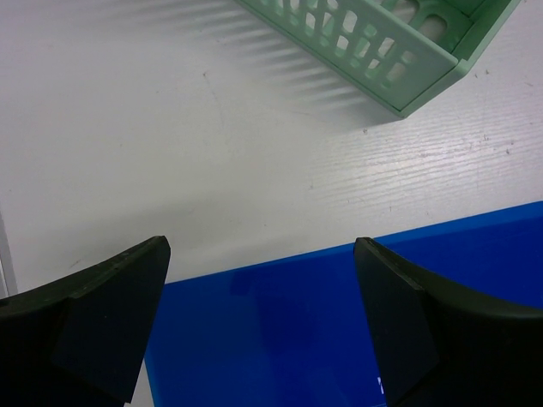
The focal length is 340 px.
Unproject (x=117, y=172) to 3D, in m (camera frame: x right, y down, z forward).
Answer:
(-0.114, -0.023, 0.248)

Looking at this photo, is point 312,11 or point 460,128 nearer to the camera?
point 312,11

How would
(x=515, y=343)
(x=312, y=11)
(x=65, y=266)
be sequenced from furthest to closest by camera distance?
1. (x=65, y=266)
2. (x=312, y=11)
3. (x=515, y=343)

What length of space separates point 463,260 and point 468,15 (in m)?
0.166

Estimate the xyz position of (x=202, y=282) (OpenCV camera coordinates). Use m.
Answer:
(-0.050, 0.057, 0.243)

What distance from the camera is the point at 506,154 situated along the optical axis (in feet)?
0.754

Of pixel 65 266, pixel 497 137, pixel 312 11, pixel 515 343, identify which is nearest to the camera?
pixel 515 343

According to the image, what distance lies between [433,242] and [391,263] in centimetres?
14.7

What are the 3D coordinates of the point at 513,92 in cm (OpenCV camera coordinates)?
(16.7, -7.7, 22.9)

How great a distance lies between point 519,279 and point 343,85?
18.4 centimetres

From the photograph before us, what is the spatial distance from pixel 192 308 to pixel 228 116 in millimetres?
142

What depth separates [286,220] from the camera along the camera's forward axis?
0.788ft

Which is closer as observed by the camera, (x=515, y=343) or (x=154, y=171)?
(x=515, y=343)

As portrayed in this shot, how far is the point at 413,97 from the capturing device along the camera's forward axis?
0.198m

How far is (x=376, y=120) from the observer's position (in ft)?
0.772

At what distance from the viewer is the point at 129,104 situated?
24.7 centimetres

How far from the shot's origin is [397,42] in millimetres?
163

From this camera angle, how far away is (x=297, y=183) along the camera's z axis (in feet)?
0.786

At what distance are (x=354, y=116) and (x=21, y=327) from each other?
220 millimetres

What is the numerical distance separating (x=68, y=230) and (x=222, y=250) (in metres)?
0.119

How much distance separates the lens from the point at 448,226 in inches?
9.15

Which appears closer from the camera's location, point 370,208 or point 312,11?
point 312,11

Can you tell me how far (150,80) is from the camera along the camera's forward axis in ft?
0.807
